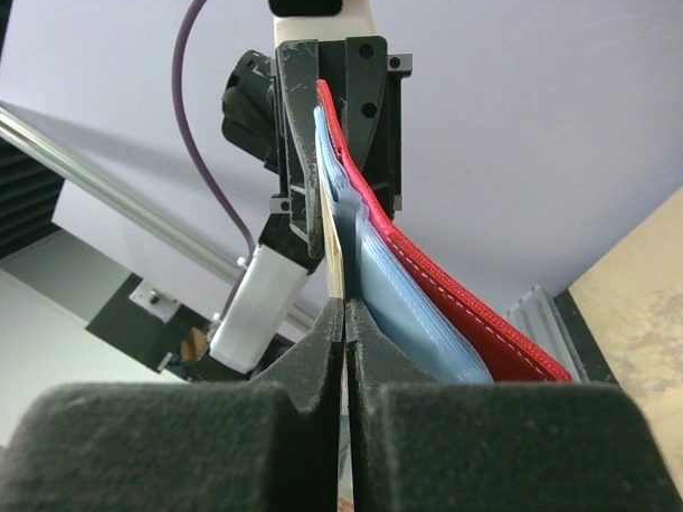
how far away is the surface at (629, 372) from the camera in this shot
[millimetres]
Approximately 471 mm.
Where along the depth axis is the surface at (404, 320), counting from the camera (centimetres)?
It's roughly 10.8 cm from the lens.
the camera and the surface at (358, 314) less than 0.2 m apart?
Yes
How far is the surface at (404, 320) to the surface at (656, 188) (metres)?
Roughly 0.669 m in a straight line.
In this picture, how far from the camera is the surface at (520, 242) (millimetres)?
The surface at (520, 242) sits about 689 mm away.
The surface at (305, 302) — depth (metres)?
I'd say 0.830 m.
